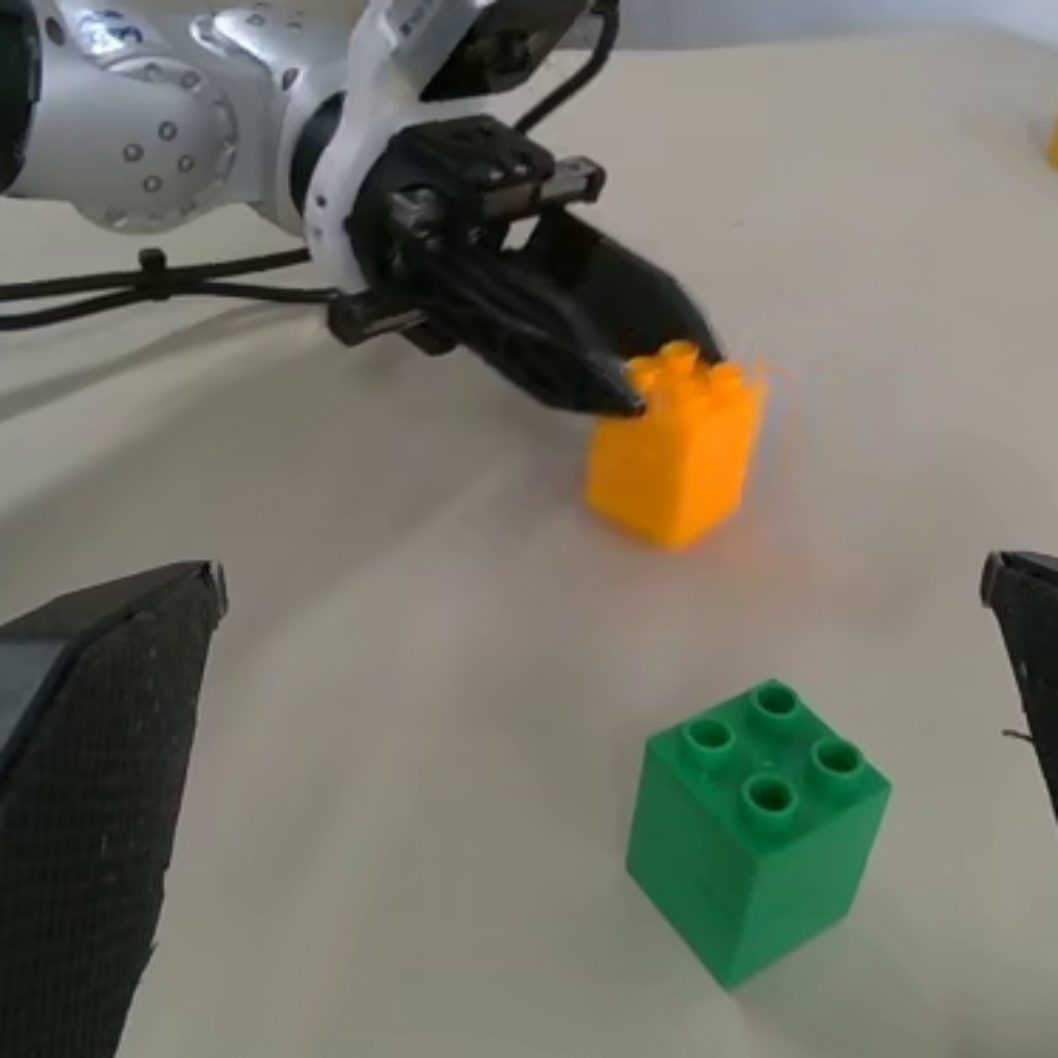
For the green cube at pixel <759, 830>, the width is 4.7 cm.
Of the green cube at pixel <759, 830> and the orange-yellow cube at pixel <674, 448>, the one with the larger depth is the orange-yellow cube.
